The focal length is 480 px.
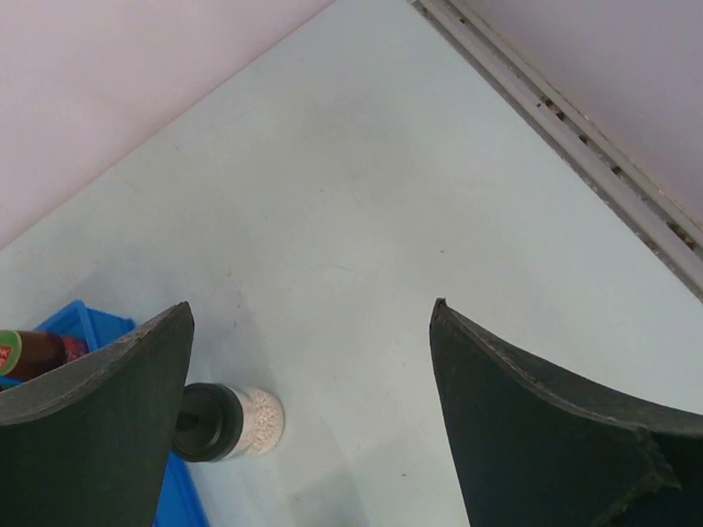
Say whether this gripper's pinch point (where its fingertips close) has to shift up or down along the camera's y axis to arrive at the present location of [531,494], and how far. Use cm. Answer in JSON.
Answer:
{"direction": "down", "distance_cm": 2.3}

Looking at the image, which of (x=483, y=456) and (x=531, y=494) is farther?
(x=483, y=456)

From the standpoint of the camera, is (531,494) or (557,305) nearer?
(531,494)

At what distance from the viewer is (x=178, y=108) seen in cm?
62.0

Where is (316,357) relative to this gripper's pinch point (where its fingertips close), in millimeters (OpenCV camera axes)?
(-22, 77, 323)

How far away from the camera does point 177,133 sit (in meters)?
0.615

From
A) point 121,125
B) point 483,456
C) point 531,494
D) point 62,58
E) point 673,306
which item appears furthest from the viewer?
point 121,125

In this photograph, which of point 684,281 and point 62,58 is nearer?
point 684,281

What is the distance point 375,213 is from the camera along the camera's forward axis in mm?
503

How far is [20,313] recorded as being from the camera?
23.54 inches

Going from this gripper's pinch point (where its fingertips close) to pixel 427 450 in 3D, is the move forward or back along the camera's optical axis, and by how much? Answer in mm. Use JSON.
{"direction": "forward", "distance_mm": 271}

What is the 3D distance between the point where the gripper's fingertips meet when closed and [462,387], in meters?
0.052

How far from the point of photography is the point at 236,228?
21.40 inches

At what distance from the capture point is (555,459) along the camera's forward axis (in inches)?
3.02

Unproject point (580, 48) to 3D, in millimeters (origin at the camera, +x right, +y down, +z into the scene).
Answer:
(212, -200, 456)

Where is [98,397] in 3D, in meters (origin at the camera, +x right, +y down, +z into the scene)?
(-0.045, 0.024, 0.080)

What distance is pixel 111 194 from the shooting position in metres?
0.615

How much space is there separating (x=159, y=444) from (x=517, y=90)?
0.522m

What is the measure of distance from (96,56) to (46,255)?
10.94 inches

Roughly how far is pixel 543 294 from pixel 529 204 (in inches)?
3.46

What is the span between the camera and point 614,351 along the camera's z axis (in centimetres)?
40.7

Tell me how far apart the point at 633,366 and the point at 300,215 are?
0.341 meters

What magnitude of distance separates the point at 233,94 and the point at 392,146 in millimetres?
235

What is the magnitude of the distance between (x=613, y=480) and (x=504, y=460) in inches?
1.35

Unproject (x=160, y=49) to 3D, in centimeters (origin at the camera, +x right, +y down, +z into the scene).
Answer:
(-22.7, -25.5, 54.5)

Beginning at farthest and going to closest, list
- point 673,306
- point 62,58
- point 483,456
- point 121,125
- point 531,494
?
point 121,125
point 62,58
point 673,306
point 483,456
point 531,494

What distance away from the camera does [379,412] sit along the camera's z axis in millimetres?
441
